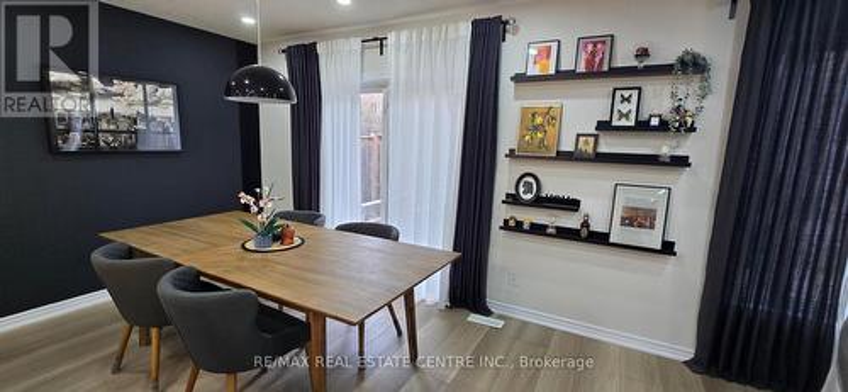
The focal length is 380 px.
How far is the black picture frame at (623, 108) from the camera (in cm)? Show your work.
Edge pixels: (626, 86), (626, 126)
Physical span ≈ 26.2 cm
Span in the image = 126 - 86 = 40 px
Distance from the camera = focal length * physical span / span in the image = 380 * 26.2 / 40 = 248.9 cm
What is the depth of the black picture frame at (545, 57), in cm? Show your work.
Edge pixels: (542, 40), (542, 75)
Physical span ≈ 24.6 cm
Span in the image = 75 - 40 = 35 px
Distance from the camera = focal length * physical span / span in the image = 380 * 24.6 / 35 = 267.1 cm
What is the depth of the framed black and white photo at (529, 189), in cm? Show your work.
Edge pixels: (527, 172), (527, 202)
Physical span ≈ 22.8 cm
Span in the image = 202 - 172 = 30 px
Distance from the camera = focal length * physical span / span in the image = 380 * 22.8 / 30 = 288.8 cm
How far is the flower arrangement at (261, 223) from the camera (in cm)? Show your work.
Edge pixels: (257, 188), (266, 248)
Physical span ≈ 37.2 cm
Span in the image = sqrt((266 - 257)^2 + (248 - 188)^2) = 61 px
Distance from the camera = focal length * physical span / span in the image = 380 * 37.2 / 61 = 231.7 cm
